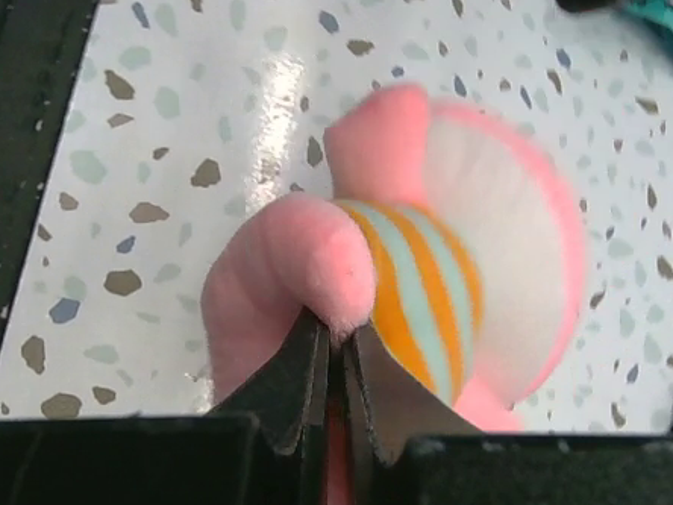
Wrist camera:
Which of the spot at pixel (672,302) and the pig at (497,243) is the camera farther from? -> It's the spot at pixel (672,302).
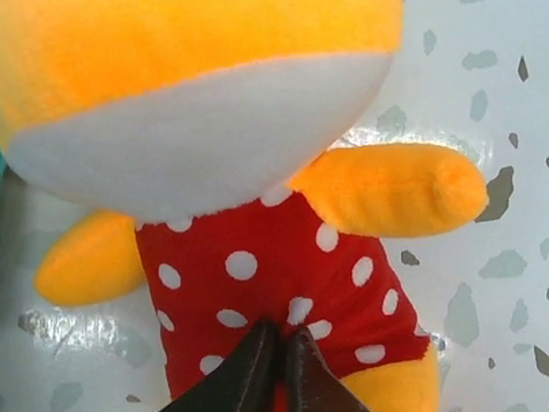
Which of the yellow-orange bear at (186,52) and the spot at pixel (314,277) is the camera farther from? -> It's the spot at pixel (314,277).
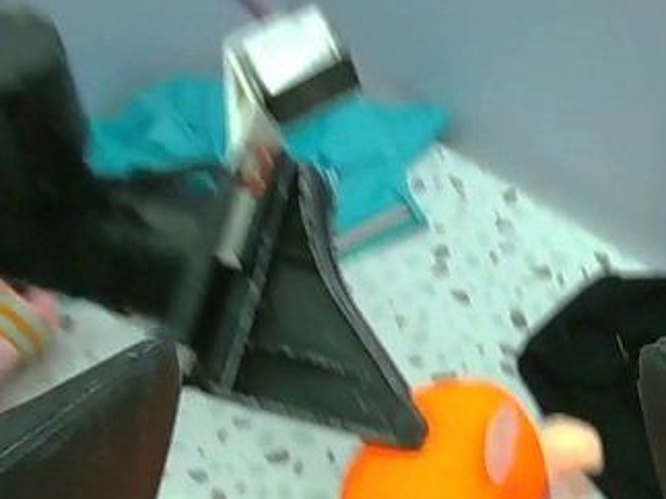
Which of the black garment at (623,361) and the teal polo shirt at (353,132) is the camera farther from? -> It's the teal polo shirt.
